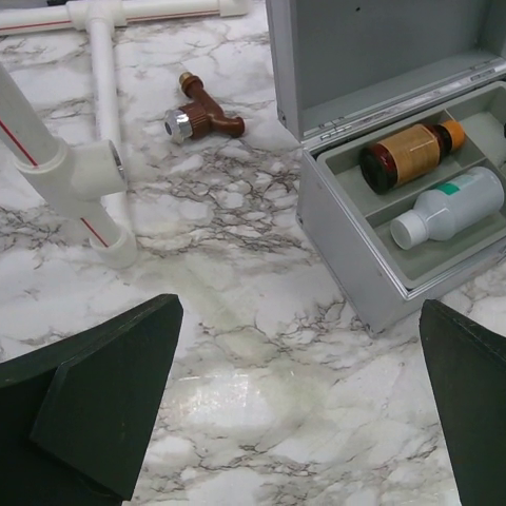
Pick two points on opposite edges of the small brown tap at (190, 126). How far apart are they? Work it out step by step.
Physical span ≈ 6.9 cm
Opposite edges: (176, 142), (214, 101)
Apparent span = √((214 − 176)² + (142 − 101)²) = 56 px
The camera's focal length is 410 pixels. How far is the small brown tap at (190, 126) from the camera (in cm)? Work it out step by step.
Distance from the camera = focal length × physical span ÷ apparent span = 410 × 6.9 ÷ 56 = 50.5 cm
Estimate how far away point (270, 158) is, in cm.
49.6
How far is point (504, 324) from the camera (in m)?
0.434
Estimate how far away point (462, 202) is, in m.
0.343
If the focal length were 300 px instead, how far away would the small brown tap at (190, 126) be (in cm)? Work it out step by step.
Distance from the camera = focal length × physical span ÷ apparent span = 300 × 6.9 ÷ 56 = 37.0 cm
